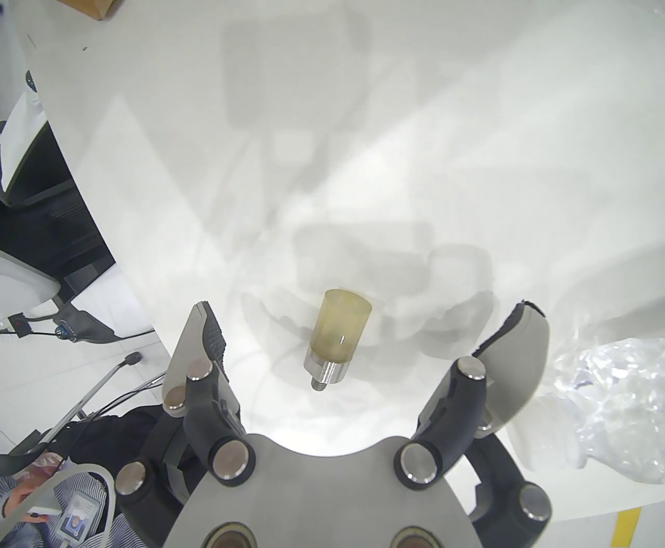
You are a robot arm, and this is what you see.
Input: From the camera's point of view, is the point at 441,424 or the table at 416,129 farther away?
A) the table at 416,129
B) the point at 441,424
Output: A
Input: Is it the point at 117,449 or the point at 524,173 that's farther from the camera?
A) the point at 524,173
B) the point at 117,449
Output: B
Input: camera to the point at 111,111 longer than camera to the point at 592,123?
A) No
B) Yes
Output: B
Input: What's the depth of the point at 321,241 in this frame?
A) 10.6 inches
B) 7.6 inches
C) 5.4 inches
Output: C
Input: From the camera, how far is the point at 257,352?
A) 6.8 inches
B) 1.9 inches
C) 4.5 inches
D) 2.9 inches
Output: A
